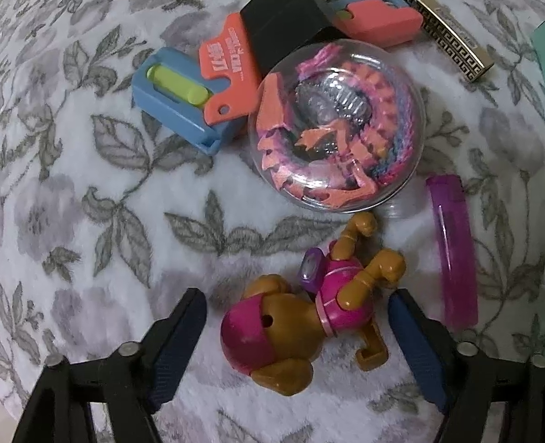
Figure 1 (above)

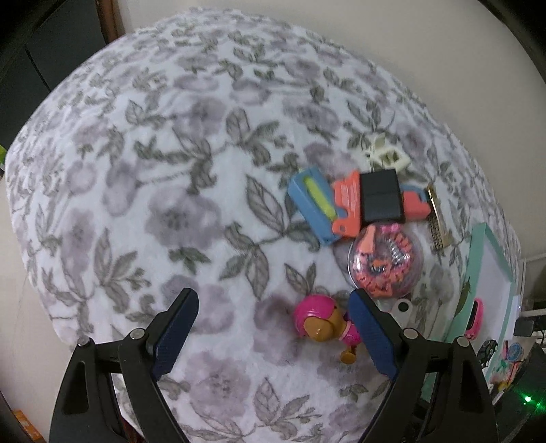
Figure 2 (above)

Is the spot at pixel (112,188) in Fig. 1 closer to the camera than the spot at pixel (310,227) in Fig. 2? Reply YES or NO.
YES.
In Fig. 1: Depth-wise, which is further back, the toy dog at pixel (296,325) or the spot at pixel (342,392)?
The spot at pixel (342,392).
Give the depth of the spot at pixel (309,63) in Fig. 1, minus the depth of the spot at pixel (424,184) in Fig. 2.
-13.2 centimetres.
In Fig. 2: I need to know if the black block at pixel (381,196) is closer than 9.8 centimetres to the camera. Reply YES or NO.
NO.
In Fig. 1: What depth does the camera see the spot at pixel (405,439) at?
11.2 centimetres.
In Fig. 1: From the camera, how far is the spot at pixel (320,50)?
9.3 centimetres.
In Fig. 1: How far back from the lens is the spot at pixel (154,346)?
7.6 centimetres.
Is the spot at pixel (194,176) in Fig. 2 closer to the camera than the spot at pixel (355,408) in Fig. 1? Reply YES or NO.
NO.
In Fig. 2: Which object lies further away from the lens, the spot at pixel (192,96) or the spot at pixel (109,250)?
The spot at pixel (192,96).
